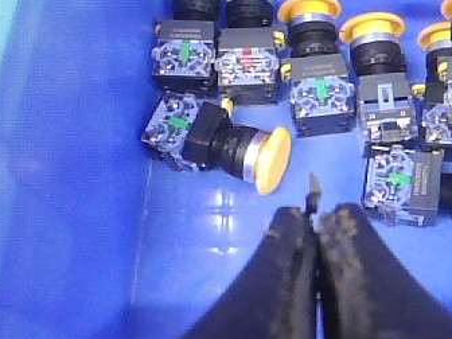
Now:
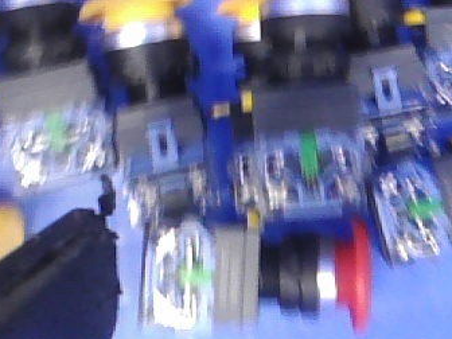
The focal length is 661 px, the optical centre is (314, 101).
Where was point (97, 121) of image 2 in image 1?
[346, 83]
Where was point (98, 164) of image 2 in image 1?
[344, 110]
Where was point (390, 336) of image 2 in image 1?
out of view
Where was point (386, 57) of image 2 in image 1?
out of view
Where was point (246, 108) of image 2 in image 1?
[441, 71]
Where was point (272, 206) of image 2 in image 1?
out of view
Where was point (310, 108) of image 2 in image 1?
out of view
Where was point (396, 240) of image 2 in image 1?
out of view
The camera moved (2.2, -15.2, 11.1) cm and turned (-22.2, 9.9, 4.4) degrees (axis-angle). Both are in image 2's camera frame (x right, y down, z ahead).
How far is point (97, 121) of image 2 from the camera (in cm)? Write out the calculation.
Same point in image 1: (346, 83)
Lens distortion: small
With the camera's turn undone = (346, 83) rotated by (22.2, -9.9, -4.4) degrees = (215, -190)
Parallax in y = -190 - 121 = -311 px
Pixels from centre = -190 - 101 = -291 px
Depth = (focal length * move down - pixels from centre * move ahead) / parallax = (661 * (-15.2) - (-291) * 11.1) / (-311) = (-10047.2 - (-3230.1)) / (-311) = -6817.1 / (-311) = 21.9 cm
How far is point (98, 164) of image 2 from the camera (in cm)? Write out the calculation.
Same point in image 1: (344, 110)
Lens distortion: small
With the camera's turn undone = (344, 110) rotated by (22.2, -9.9, -4.4) degrees = (216, -158)
Parallax in y = -158 - 164 = -322 px
Pixels from centre = -158 - 101 = -259 px
Depth = (focal length * move down - pixels from centre * move ahead) / parallax = (661 * (-15.2) - (-259) * 11.1) / (-322) = (-10047.2 - (-2874.9)) / (-322) = -7172.3 / (-322) = 22.3 cm
